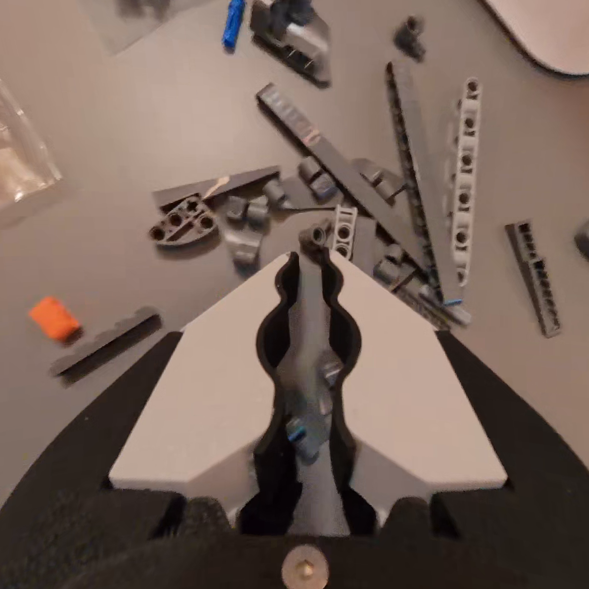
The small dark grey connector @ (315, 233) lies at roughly 15.6 centimetres from the camera.
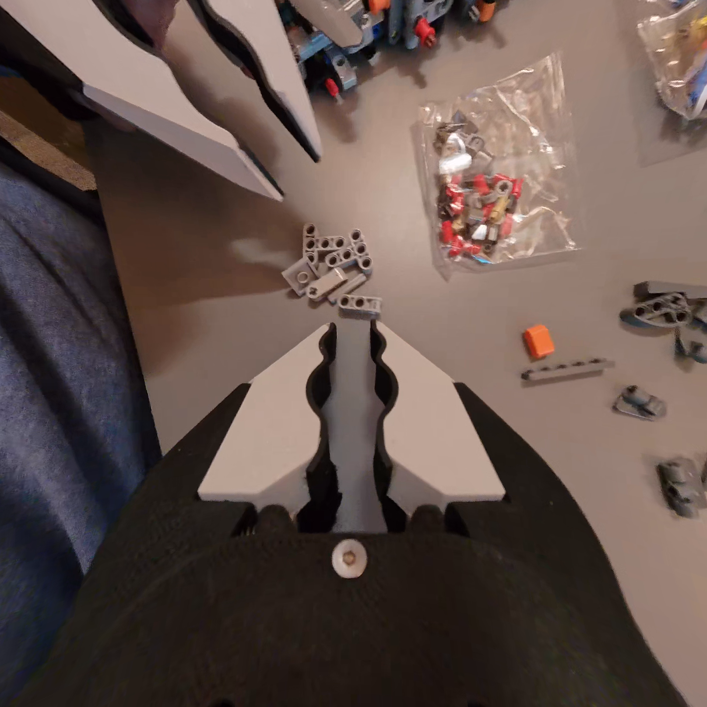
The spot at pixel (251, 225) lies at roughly 17.2 centimetres from the camera.
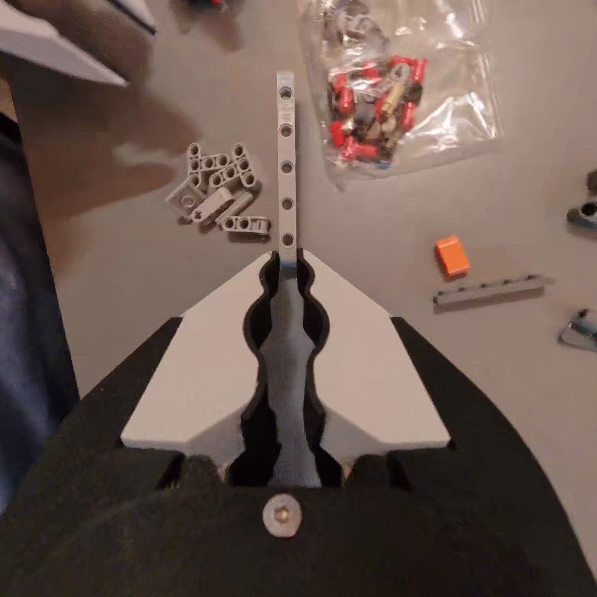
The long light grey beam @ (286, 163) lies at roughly 15.1 centimetres from the camera.
